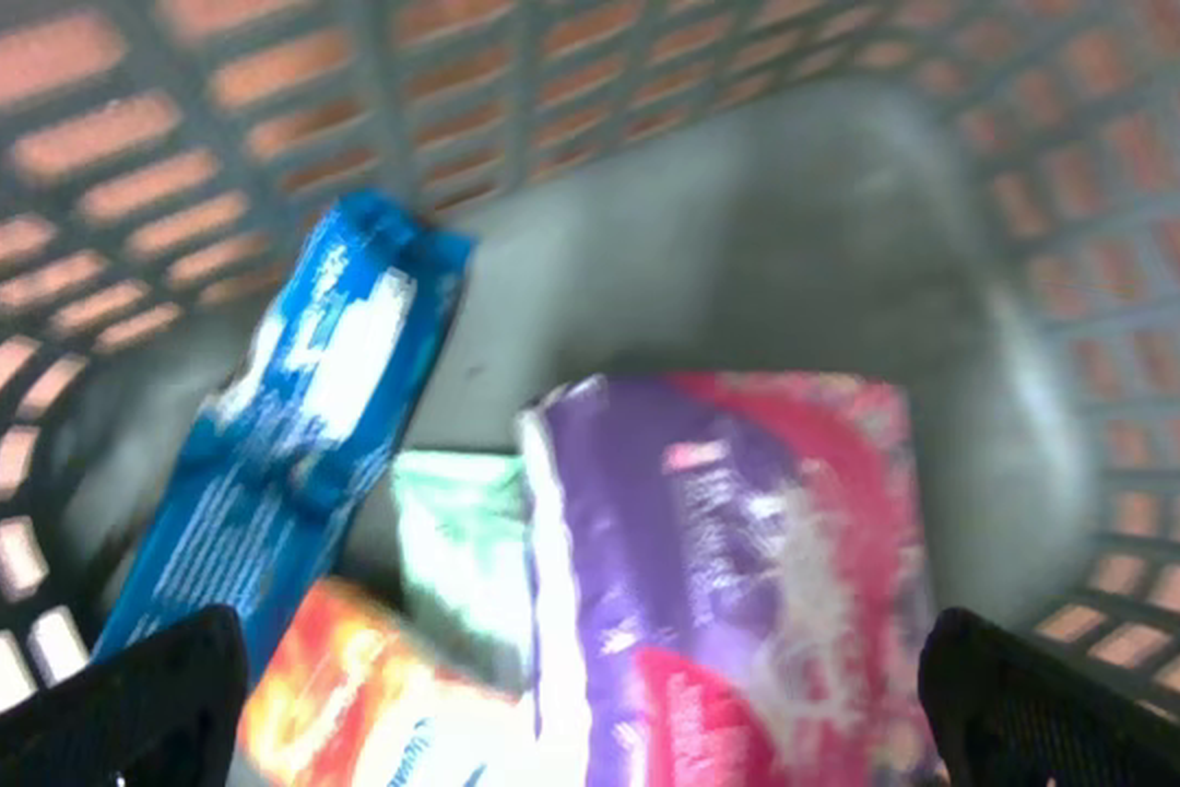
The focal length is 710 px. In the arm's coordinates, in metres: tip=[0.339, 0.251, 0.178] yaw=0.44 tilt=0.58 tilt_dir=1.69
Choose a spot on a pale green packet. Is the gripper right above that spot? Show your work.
Pale green packet: pixel (459, 490)
Where the gripper would land: (491, 539)
Offset right in the image: about -0.011 m
Offset up in the image: about 0.015 m
Image right, in the arm's axes = (cos(yaw), sin(yaw)) = (cos(0.44), sin(0.44)) = (0.905, 0.426)
Image up, in the arm's axes = (-sin(yaw), cos(yaw)) = (-0.426, 0.905)
Move = offset right * image right + offset up * image up = -0.011 * (0.905, 0.426) + 0.015 * (-0.426, 0.905) = (-0.016, 0.009) m
New position = tip + move = (0.339, 0.251) + (-0.016, 0.009) = (0.323, 0.260) m
Distance to move = sqrt((-0.016)^2 + 0.009^2) = 0.018 m
Lined up (within 0.02 m)? 0.018 < 0.02, so yes
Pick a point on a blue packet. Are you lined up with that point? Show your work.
Blue packet: pixel (296, 433)
Where the gripper would land: (491, 539)
Offset right in the image: about -0.062 m
Offset up in the image: about 0.033 m
Image right, in the arm's axes = (cos(yaw), sin(yaw)) = (cos(0.44), sin(0.44)) = (0.905, 0.426)
Image up, in the arm's axes = (-sin(yaw), cos(yaw)) = (-0.426, 0.905)
Move = offset right * image right + offset up * image up = -0.062 * (0.905, 0.426) + 0.033 * (-0.426, 0.905) = (-0.070, 0.003) m
New position = tip + move = (0.339, 0.251) + (-0.070, 0.003) = (0.269, 0.254) m
Distance to move = sqrt((-0.070)^2 + 0.003^2) = 0.070 m
Lined up (within 0.02 m)? 0.070 >= 0.02, so no
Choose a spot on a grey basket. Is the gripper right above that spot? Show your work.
Grey basket: pixel (125, 141)
Where the gripper would land: (491, 539)
Offset right in the image: about -0.079 m
Offset up in the image: about 0.085 m
Image right, in the arm's axes = (cos(yaw), sin(yaw)) = (cos(0.44), sin(0.44)) = (0.905, 0.426)
Image up, in the arm's axes = (-sin(yaw), cos(yaw)) = (-0.426, 0.905)
Move = offset right * image right + offset up * image up = -0.079 * (0.905, 0.426) + 0.085 * (-0.426, 0.905) = (-0.108, 0.043) m
New position = tip + move = (0.339, 0.251) + (-0.108, 0.043) = (0.231, 0.294) m
Distance to move = sqrt((-0.108)^2 + 0.043^2) = 0.116 m
Lined up (within 0.02 m)? 0.116 >= 0.02, so no
